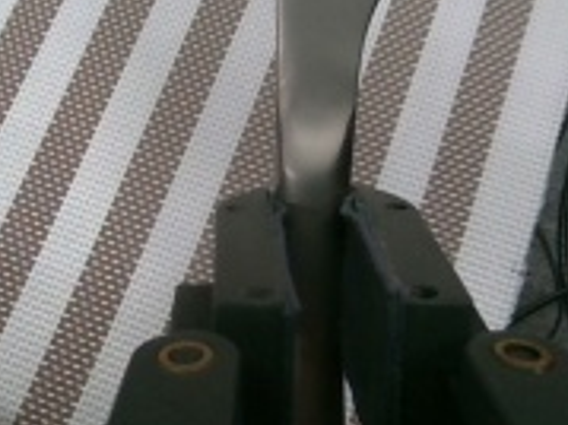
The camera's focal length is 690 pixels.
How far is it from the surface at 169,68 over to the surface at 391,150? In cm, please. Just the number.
5.8

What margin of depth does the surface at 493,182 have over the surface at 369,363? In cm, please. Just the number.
8.2

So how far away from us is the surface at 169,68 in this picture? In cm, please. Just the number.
16.9

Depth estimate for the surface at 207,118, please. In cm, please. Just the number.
16.6

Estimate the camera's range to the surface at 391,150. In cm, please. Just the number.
16.5

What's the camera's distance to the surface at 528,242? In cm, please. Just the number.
16.1

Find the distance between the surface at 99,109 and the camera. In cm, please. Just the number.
16.6

